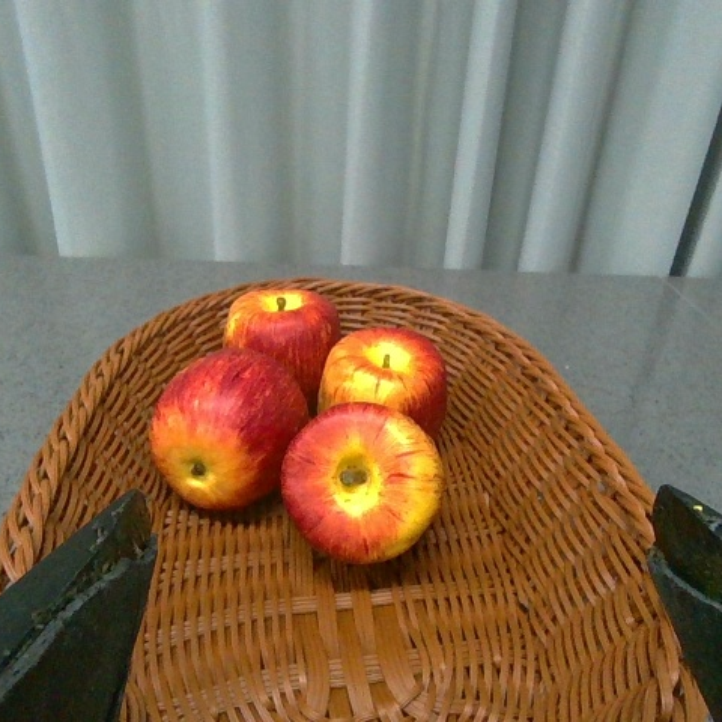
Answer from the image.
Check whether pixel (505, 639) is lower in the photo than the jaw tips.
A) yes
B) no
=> A
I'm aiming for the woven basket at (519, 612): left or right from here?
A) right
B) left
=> A
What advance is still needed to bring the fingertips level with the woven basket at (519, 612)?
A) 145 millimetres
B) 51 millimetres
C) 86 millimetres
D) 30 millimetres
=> C
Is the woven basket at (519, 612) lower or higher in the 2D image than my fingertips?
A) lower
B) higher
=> A
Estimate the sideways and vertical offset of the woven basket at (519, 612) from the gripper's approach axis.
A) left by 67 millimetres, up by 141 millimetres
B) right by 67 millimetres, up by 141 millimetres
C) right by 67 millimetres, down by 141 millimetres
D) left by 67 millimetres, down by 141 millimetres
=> C
